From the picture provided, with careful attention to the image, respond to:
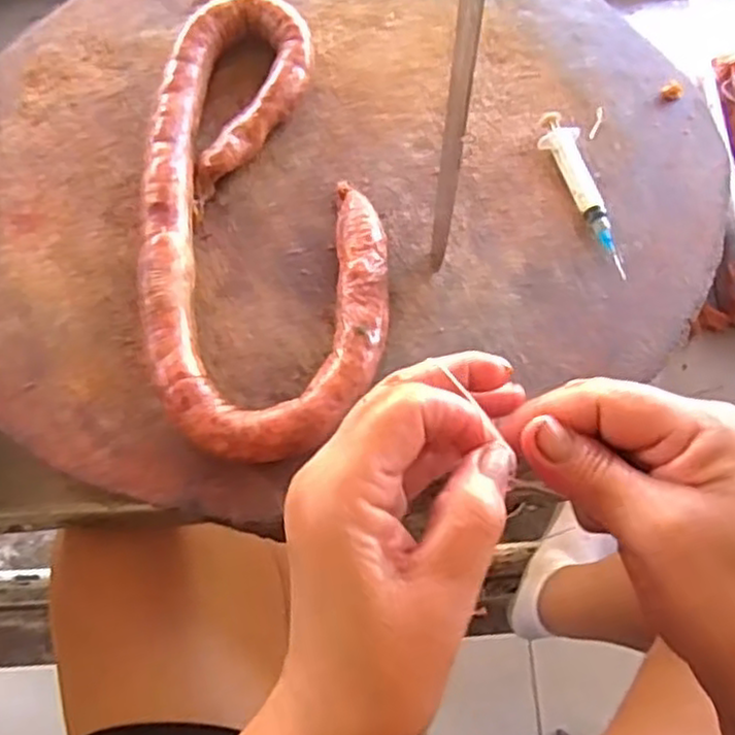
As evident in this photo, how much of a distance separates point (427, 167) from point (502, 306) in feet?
0.317

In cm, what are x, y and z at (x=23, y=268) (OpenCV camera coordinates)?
(-18.8, -5.5, 41.4)

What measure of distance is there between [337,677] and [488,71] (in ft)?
1.176

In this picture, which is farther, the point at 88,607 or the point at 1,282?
the point at 88,607

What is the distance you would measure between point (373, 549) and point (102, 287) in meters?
0.248

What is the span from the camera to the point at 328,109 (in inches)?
17.71

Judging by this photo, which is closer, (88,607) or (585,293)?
(585,293)

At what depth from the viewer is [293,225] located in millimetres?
420

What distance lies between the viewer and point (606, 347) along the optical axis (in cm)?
38.7

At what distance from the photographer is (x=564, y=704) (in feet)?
3.297

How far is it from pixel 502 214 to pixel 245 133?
15.4 centimetres

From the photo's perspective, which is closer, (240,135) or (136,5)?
(240,135)

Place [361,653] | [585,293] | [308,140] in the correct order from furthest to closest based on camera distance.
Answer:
[308,140]
[585,293]
[361,653]

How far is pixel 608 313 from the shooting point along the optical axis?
39.5cm

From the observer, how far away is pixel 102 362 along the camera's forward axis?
1.283 feet

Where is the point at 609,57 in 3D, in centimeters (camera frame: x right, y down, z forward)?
(15.5, -19.9, 45.7)

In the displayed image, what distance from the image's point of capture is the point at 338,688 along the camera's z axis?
23.4 centimetres

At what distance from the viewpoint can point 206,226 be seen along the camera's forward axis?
1.362ft

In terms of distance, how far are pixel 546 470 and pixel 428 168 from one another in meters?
0.228

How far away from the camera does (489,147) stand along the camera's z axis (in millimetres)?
427

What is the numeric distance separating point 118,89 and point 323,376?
23.5 cm

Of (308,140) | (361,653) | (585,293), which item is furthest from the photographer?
(308,140)

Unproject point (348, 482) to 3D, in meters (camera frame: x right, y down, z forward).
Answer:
(-0.006, 0.036, 0.233)
